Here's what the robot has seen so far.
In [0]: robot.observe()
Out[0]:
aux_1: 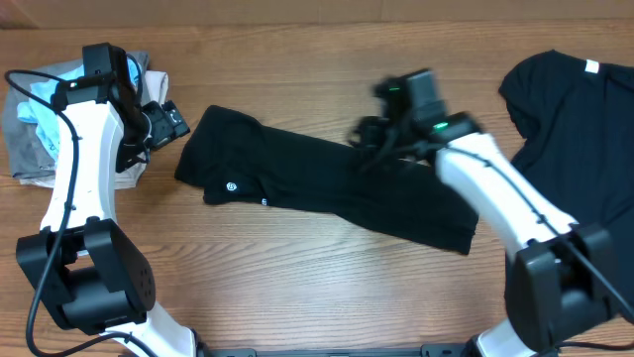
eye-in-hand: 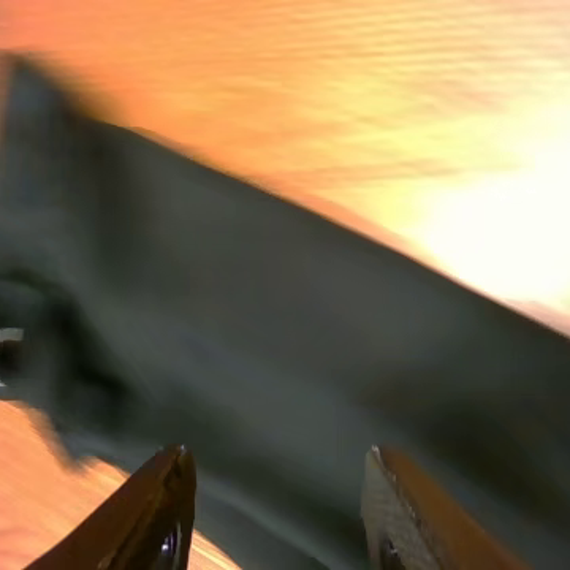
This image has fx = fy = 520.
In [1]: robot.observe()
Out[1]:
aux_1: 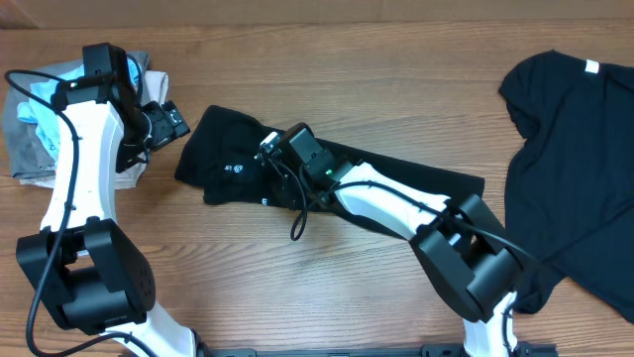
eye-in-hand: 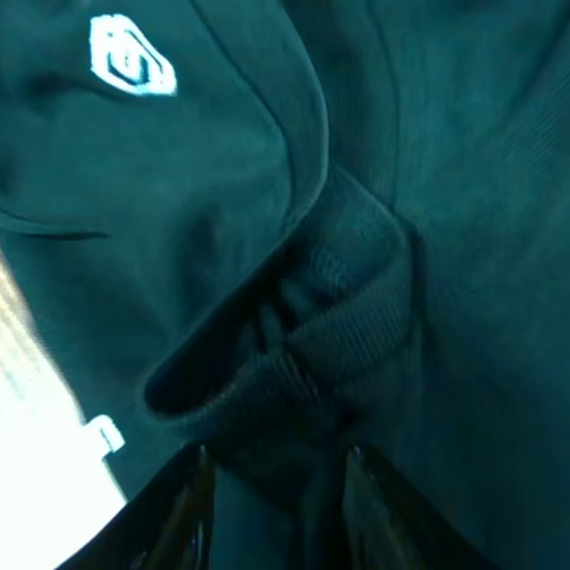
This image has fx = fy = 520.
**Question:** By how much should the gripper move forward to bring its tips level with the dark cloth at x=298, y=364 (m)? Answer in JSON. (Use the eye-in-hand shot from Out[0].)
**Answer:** {"value_m": 0.127}

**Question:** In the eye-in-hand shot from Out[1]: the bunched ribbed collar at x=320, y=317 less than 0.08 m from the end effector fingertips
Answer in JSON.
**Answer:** {"value": true}

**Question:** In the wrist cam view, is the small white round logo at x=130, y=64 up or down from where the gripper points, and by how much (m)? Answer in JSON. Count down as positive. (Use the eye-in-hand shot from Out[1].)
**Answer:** {"down_m": -0.068}

